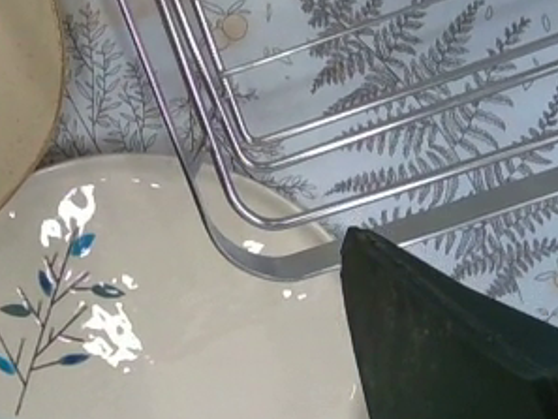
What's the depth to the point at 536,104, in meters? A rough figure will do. 0.31 m
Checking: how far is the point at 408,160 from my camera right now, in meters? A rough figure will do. 0.31 m
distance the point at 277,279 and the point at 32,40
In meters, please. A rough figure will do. 0.14 m
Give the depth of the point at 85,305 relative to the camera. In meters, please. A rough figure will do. 0.30 m
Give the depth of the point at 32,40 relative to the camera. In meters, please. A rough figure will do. 0.25 m
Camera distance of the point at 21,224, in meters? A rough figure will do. 0.29 m
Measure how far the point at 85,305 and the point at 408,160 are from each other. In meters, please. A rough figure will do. 0.15 m
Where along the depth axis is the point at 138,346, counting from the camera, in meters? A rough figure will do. 0.31 m
